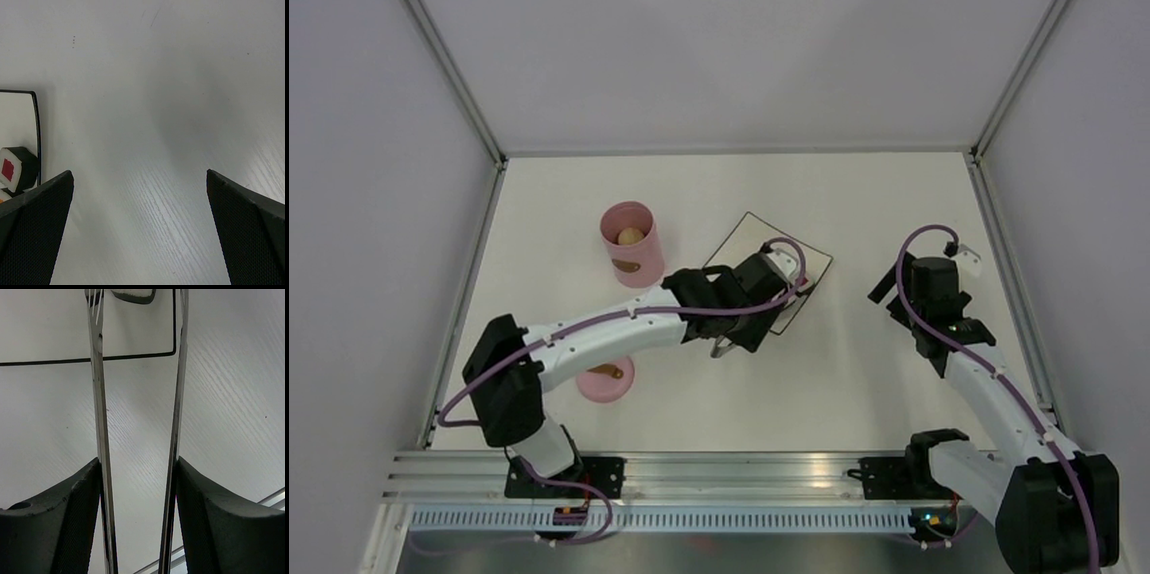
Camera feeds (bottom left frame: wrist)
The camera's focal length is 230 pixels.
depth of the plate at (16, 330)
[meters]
Roughly 0.237 meters
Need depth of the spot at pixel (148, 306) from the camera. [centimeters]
Roughly 22.6 centimeters
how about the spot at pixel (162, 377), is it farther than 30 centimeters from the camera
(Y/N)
N
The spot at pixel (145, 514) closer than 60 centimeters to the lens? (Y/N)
Y
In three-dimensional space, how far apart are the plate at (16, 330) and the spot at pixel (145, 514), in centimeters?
Roughly 25.9 centimeters
